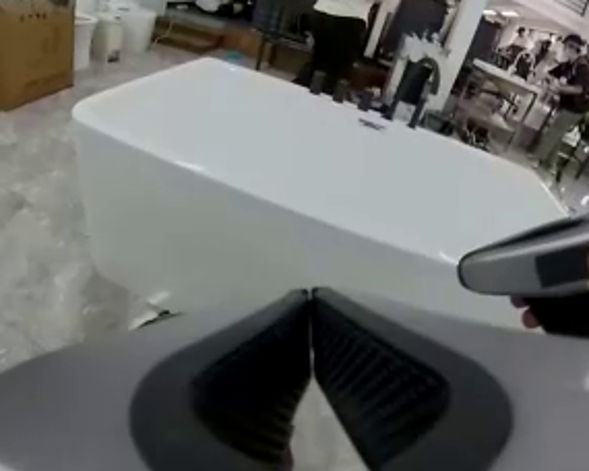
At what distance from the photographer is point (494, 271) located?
0.574ft

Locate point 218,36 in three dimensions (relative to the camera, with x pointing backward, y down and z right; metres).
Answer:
(-2.940, -2.185, -0.894)

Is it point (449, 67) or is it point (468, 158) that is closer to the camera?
point (468, 158)

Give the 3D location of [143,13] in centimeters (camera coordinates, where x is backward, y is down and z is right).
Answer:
(-219.1, -194.1, -143.6)

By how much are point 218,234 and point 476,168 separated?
88.0 cm

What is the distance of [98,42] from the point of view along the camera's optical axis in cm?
198.9

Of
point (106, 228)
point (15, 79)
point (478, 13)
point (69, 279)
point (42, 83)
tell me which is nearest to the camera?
point (106, 228)

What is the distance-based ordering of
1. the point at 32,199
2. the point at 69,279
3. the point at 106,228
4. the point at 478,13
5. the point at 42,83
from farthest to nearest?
the point at 478,13 → the point at 42,83 → the point at 32,199 → the point at 69,279 → the point at 106,228

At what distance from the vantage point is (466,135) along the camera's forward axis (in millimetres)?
2830

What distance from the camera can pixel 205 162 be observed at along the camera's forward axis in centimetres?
59.3

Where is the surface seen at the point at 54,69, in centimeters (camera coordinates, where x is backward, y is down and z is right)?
(-147.9, -93.4, -153.7)

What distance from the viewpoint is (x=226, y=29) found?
2.92 metres

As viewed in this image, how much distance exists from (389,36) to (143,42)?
8.799ft

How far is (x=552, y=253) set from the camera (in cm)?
14.5

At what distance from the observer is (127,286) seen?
0.95 m

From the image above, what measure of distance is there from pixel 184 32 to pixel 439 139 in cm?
318.0

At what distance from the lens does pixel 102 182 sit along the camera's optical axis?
0.68 m

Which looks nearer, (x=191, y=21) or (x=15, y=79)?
(x=15, y=79)

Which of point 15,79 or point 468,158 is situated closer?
point 468,158

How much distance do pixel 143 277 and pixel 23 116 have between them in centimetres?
138.9

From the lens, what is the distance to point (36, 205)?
1032 mm

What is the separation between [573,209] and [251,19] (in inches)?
169.98

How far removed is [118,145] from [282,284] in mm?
460
